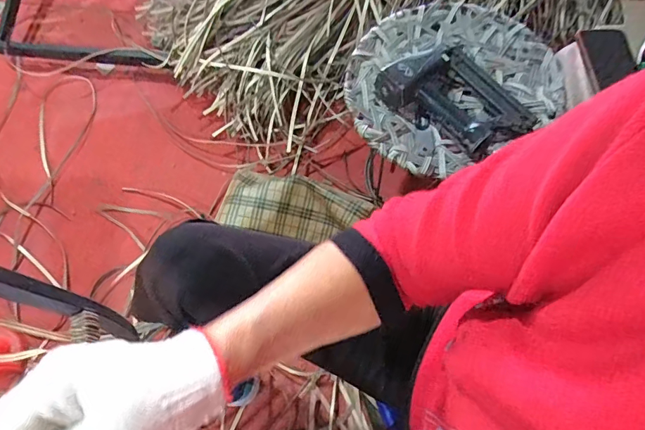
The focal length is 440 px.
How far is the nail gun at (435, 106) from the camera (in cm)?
71.5
